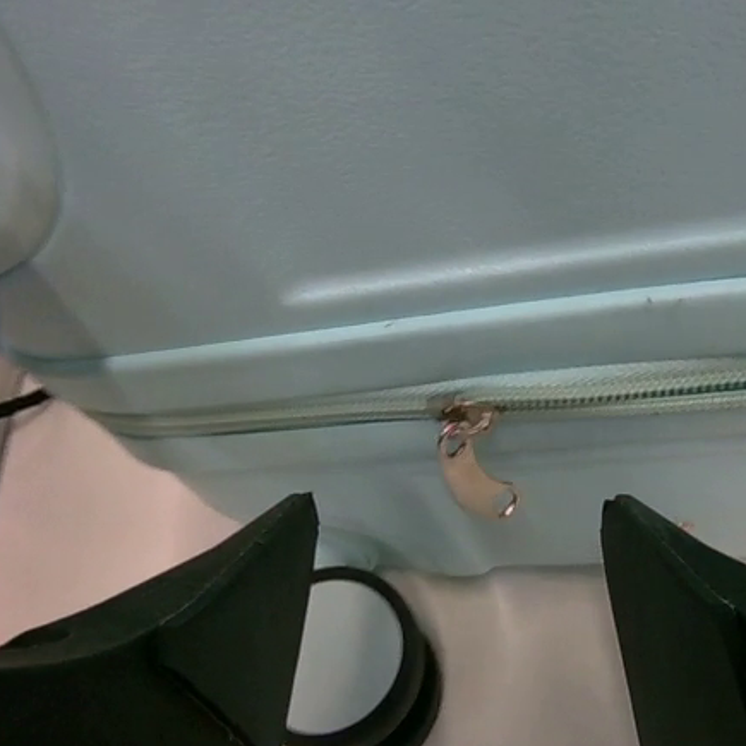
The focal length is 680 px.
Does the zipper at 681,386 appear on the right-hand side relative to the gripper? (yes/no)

Yes.

